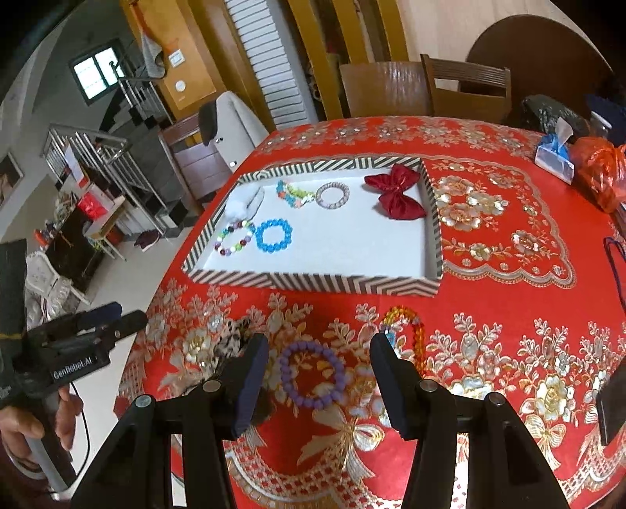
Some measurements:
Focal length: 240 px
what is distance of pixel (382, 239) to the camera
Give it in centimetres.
Approximately 28.8 cm
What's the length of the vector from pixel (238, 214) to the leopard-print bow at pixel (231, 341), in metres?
Approximately 0.221 m
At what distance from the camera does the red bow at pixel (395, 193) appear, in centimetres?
Approximately 30.2 cm
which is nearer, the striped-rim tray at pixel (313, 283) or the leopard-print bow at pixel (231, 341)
The leopard-print bow
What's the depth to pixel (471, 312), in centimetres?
Approximately 20.9 cm
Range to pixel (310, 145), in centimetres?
Approximately 50.6 cm
